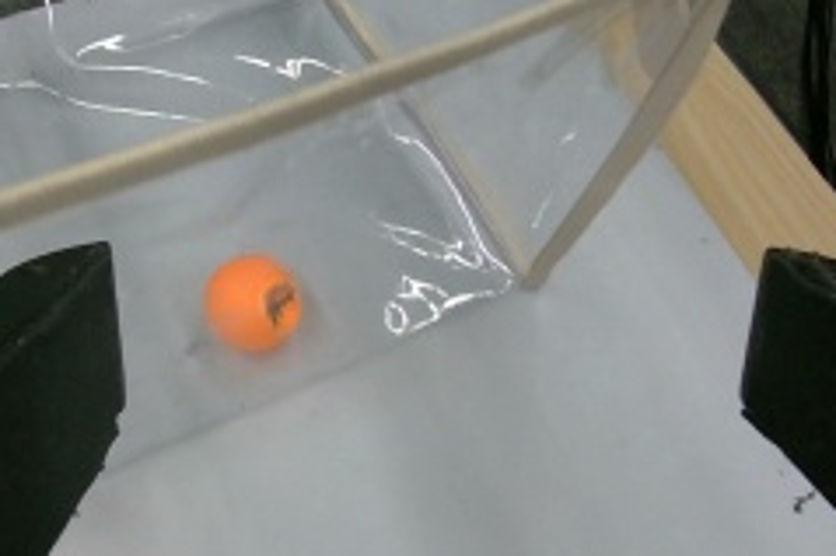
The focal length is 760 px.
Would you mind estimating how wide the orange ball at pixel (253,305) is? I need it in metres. Roughly 0.039 metres.
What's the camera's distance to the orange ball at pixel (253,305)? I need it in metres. It's 0.321 metres away.
